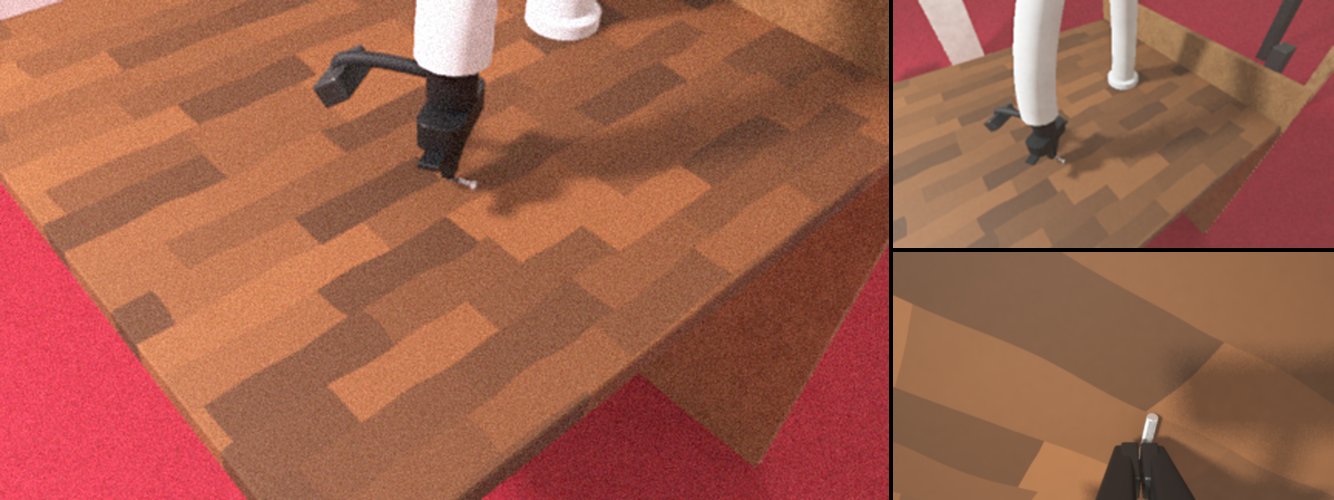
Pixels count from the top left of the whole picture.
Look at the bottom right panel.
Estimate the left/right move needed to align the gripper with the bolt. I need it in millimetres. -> From here, 5 millimetres right.
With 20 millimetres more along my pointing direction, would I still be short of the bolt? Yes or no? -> no
